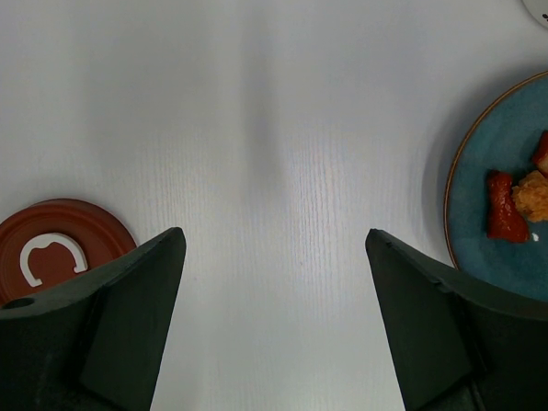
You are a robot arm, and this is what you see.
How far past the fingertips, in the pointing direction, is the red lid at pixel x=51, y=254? 6.0 cm
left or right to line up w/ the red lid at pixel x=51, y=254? left
